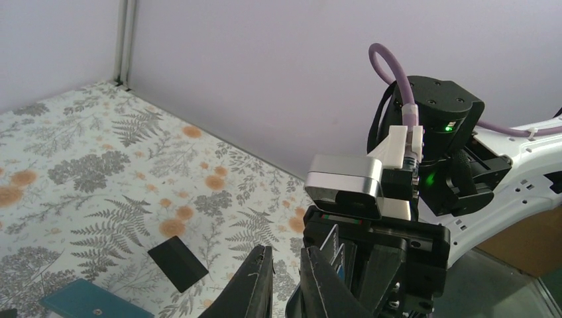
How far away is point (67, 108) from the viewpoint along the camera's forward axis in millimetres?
599

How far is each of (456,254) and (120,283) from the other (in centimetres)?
48.7

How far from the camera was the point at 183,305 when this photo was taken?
39.8 centimetres

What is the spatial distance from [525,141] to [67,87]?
83.0 centimetres

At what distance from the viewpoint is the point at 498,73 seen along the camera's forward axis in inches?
22.92

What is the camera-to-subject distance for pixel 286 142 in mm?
773

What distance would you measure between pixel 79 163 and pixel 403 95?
1.788ft

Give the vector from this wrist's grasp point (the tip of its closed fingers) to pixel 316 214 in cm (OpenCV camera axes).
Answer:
(2.4, 0.9, 12.4)

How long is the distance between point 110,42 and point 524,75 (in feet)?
3.043

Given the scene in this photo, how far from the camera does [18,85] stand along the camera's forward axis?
1.742 feet

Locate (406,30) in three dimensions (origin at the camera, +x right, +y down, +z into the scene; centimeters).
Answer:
(25.5, -26.3, 58.4)

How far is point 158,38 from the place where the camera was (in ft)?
2.341

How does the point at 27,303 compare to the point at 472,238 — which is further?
the point at 472,238

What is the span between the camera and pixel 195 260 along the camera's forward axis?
1.495 feet

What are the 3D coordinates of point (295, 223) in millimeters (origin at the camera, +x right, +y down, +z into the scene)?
(27, 138, 607)

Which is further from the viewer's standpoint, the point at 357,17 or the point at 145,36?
the point at 145,36

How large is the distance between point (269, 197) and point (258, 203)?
3.7 cm

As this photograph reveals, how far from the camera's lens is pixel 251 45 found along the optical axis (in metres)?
0.670

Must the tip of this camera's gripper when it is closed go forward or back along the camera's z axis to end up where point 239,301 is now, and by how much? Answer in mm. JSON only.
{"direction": "back", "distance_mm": 36}

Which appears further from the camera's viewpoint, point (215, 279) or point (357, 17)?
point (357, 17)

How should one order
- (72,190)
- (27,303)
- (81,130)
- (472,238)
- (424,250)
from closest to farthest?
(424,250) → (27,303) → (472,238) → (72,190) → (81,130)

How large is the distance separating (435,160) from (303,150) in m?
0.547

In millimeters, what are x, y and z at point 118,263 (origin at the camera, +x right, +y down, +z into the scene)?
(-234, 150, 406)

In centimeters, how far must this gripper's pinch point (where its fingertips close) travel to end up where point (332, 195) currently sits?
7.7

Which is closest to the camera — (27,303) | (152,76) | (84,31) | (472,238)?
(27,303)

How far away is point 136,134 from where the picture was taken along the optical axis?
0.622 meters

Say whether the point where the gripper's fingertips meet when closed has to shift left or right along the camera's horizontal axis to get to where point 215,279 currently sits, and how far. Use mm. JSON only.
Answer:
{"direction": "left", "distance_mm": 106}
